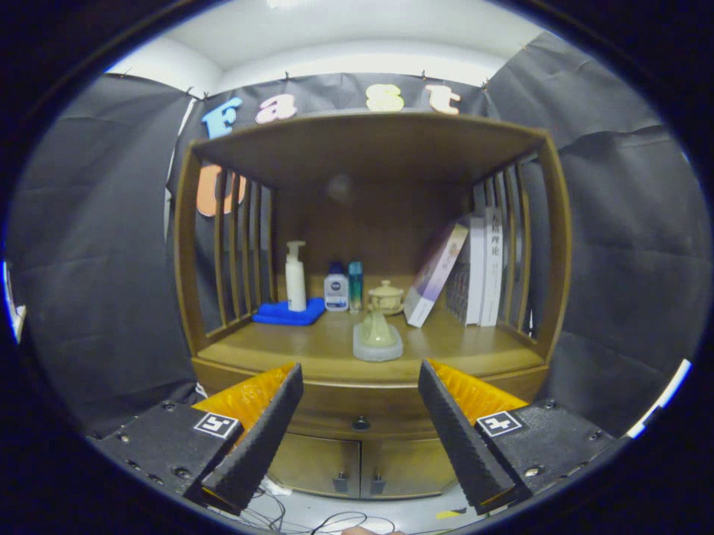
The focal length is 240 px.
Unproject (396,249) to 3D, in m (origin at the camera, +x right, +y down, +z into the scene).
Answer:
(0.098, -0.053, 0.597)

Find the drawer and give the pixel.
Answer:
(361,407)

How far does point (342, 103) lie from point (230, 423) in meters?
1.313

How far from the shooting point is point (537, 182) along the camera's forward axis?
751mm

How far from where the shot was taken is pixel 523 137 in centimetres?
25.1

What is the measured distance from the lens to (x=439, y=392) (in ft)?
0.334

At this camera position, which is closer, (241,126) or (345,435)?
(345,435)

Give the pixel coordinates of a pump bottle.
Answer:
[295, 277]

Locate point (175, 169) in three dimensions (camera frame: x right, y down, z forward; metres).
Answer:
(-0.974, -0.607, 0.891)

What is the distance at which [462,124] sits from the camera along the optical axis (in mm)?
258

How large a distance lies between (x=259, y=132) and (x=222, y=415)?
0.380 meters

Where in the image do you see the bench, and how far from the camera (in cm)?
(471, 349), 32.7 cm

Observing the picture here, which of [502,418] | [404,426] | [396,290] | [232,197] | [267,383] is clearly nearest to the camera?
[502,418]

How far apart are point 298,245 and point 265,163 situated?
0.774 ft

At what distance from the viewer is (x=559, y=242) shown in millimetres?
235

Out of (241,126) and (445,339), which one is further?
(241,126)

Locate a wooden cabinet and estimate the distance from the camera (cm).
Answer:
(189,246), 31.3 cm

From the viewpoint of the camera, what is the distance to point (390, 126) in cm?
29.0

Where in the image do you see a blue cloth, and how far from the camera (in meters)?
[288,313], 0.491 meters

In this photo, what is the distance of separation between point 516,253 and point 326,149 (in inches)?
15.98

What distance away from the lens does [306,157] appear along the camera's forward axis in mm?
404

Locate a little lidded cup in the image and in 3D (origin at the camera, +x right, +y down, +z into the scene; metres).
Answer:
[386, 296], at (0.065, 0.072, 0.524)

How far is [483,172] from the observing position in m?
0.434
